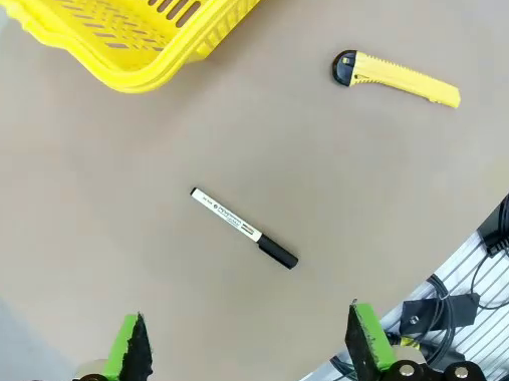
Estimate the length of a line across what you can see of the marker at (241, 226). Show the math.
Actual size ≈ 13.8 cm
Edge pixels: (192, 191), (296, 265)
Size in pixels = √((296 − 192)² + (265 − 191)²) = 128 px
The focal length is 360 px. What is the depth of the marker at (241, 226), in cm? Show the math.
Depth = focal length × actual size ÷ size in pixels = 360 × 13.8 ÷ 128 = 38.8 cm
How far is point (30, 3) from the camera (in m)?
0.166
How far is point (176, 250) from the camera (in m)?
0.408
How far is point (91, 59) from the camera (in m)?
0.172
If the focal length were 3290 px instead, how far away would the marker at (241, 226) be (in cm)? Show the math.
Depth = focal length × actual size ÷ size in pixels = 3290 × 13.8 ÷ 128 = 354.7 cm
